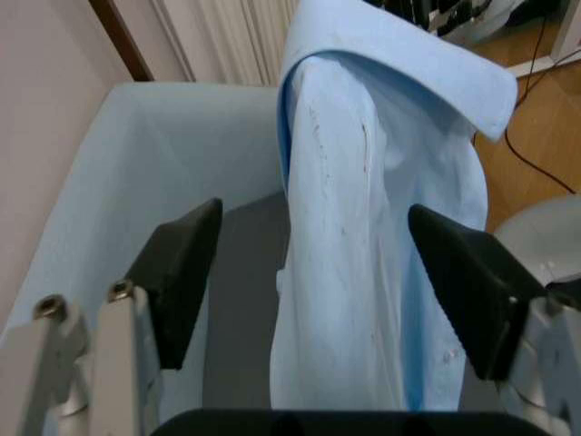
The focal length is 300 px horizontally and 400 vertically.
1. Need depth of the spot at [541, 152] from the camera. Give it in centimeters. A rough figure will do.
~113cm
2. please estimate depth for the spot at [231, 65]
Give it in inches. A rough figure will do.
~47in
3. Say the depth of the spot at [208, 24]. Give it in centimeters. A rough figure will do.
~108cm
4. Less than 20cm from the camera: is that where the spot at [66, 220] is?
No
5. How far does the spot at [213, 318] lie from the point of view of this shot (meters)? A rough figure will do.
~0.76m
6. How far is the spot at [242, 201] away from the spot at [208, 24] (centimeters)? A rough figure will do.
~57cm
